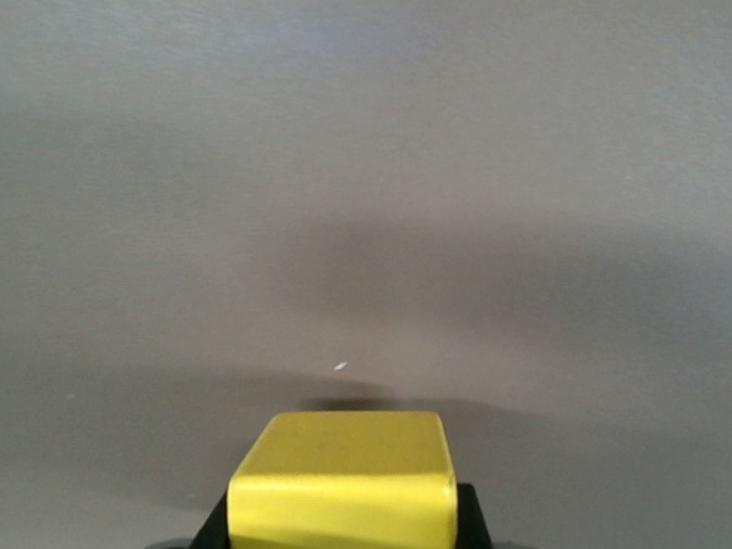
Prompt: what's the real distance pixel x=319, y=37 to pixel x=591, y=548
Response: 19.1 centimetres.

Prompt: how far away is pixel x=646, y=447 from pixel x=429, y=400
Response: 7.6 centimetres.

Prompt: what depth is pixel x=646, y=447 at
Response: 18.7 centimetres.

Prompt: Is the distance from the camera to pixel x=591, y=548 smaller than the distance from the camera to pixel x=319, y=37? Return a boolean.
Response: False

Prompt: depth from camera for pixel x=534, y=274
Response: 17.4 centimetres.

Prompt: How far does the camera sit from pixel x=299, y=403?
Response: 18.8 centimetres.

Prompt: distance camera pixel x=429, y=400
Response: 18.6 centimetres.

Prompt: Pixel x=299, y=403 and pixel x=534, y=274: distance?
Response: 8.6 centimetres.

